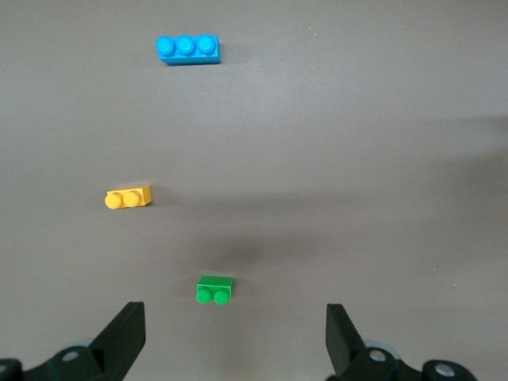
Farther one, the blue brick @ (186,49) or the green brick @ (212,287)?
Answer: The green brick
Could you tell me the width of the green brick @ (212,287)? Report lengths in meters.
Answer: 0.045 m
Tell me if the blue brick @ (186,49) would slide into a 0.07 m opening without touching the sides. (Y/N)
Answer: Y
